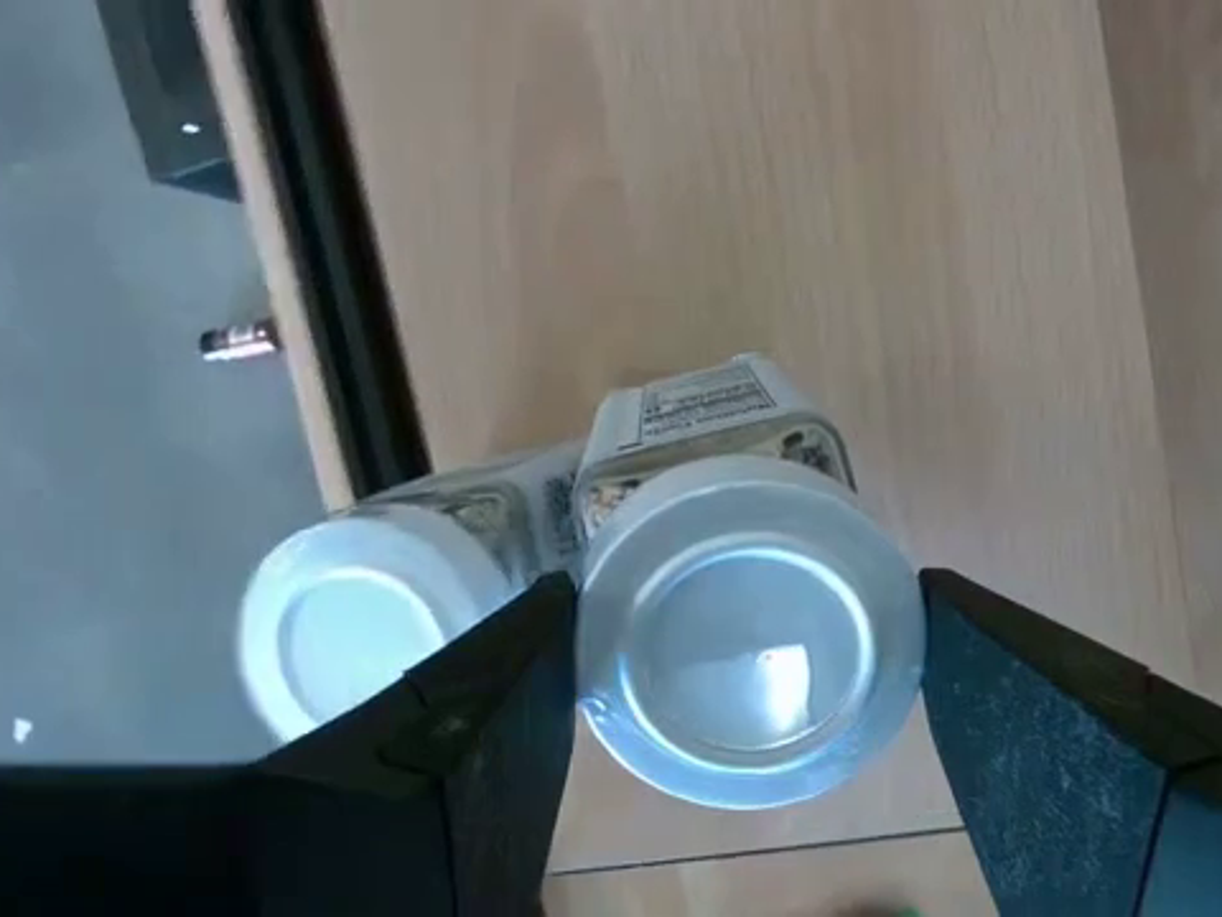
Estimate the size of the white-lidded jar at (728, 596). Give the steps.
Actual size ≈ 4.3 cm
Endpoints: (627, 495), (879, 747)
Apparent size = √((879 − 627)² + (747 − 495)²) = 356 px
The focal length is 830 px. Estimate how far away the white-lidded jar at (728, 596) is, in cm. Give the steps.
Depth = focal length × actual size ÷ apparent size = 830 × 4.3 ÷ 356 = 10.0 cm
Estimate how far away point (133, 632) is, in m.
1.254
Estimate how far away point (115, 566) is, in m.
1.240
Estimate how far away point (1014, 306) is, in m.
0.208
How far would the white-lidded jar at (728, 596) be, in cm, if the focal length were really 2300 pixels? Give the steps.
Depth = focal length × actual size ÷ apparent size = 2300 × 4.3 ÷ 356 = 27.8 cm
